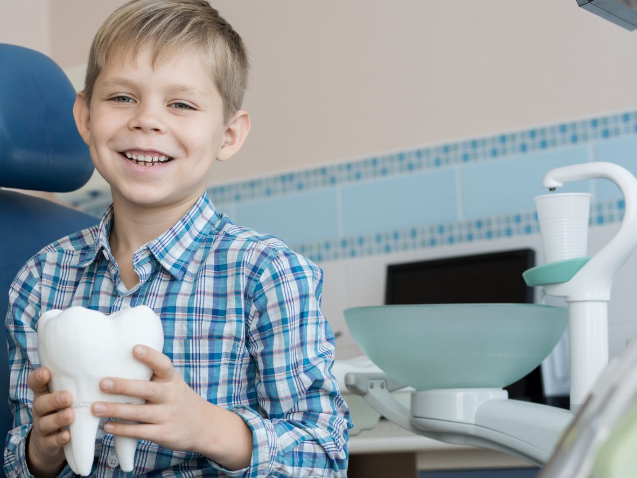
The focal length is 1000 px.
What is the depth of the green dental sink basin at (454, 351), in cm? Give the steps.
Endpoints: (349, 330), (567, 326)
True size ≈ 22.7 cm
Size in the image = sqrt((567 - 349)^2 + (330 - 326)^2) = 218 px
Depth = focal length * true size / size in the image = 1000 * 22.7 / 218 = 104.1 cm
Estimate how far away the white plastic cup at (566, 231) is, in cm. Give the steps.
Endpoints: (562, 192), (562, 260)
True size ≈ 7.7 cm
Size in the image = 260 - 192 = 68 px
Depth = focal length * true size / size in the image = 1000 * 7.7 / 68 = 113.2 cm
